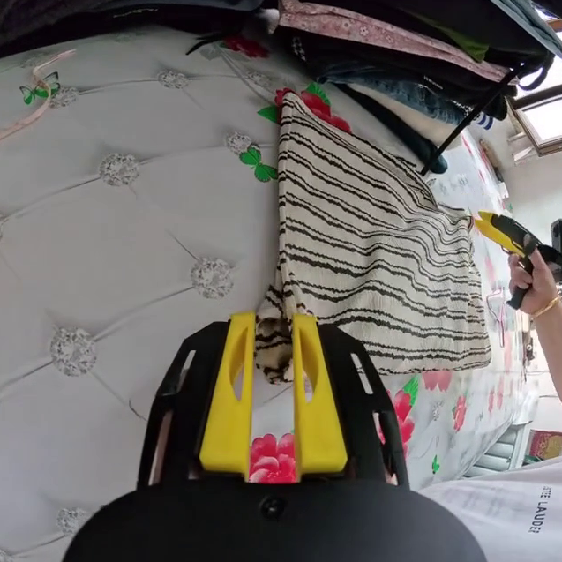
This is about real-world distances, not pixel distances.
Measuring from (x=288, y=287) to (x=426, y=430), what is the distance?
0.322 meters

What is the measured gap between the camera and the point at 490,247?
2.329ft

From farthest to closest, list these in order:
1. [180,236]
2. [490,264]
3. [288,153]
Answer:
1. [490,264]
2. [288,153]
3. [180,236]

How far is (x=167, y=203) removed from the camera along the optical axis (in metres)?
0.178

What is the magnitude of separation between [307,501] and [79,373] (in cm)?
16.1

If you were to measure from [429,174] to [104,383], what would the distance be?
638mm

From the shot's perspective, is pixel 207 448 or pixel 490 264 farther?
pixel 490 264

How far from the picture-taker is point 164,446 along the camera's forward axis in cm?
5.6

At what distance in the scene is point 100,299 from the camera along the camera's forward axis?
141 mm

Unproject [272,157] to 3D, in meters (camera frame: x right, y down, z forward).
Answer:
(-0.009, -0.128, 0.243)

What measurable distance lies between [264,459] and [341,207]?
27.0 centimetres

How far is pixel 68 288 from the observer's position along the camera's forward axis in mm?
130

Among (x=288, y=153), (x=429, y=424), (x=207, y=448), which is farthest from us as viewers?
(x=429, y=424)

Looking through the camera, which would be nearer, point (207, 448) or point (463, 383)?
point (207, 448)

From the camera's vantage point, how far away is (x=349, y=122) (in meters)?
0.343

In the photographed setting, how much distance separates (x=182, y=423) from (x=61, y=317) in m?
0.132

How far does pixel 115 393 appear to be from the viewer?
131 millimetres

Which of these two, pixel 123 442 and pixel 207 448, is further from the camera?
pixel 123 442

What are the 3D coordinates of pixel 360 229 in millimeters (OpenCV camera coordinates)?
(94, -63, 288)

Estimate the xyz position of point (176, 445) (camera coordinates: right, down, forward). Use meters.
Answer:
(-0.030, 0.046, 0.056)

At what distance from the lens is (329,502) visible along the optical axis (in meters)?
0.041

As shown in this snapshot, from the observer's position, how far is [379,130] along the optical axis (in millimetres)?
393

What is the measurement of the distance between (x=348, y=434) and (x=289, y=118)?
0.984 feet
